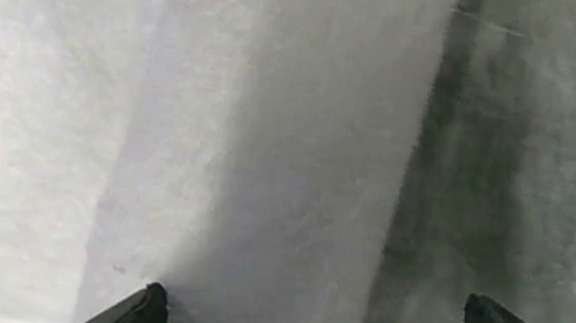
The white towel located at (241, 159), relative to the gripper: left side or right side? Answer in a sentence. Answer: That's left.
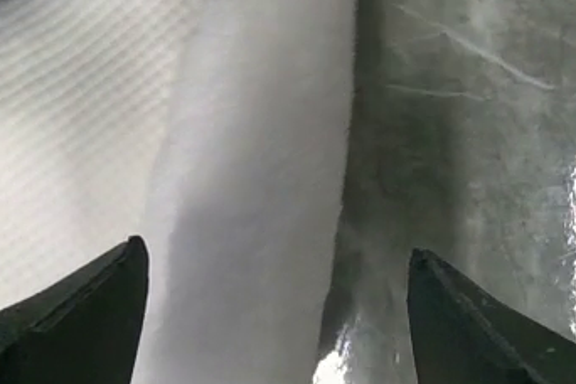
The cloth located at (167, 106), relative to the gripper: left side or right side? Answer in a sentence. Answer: That's left.
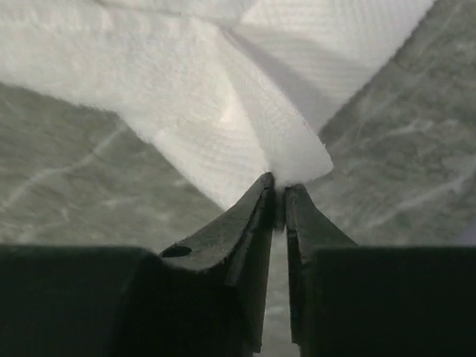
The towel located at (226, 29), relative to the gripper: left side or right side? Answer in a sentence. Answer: That's left.
